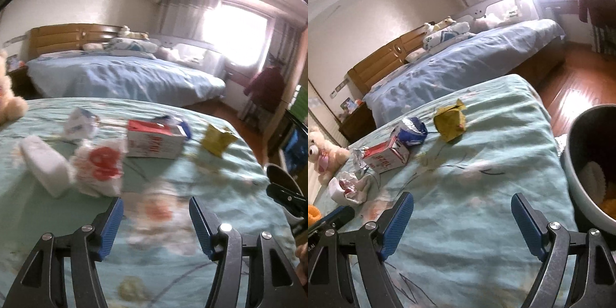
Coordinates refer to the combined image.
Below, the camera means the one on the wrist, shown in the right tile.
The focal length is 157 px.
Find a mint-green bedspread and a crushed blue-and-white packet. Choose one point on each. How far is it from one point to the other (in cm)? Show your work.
Mint-green bedspread: pixel (483, 207), depth ≈ 14.8 cm
Crushed blue-and-white packet: pixel (414, 131), depth ≈ 26.0 cm
Difference in the image plane ≈ 13.8 cm
Depth difference = 26.0 - 14.8 = 11.2 cm
Total distance = √(difference in the image plane² + depth difference²) = √(13.8² + 11.2²) = 17.8 cm
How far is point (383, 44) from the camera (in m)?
1.766
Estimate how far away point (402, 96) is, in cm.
53.4
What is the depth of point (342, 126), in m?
1.647
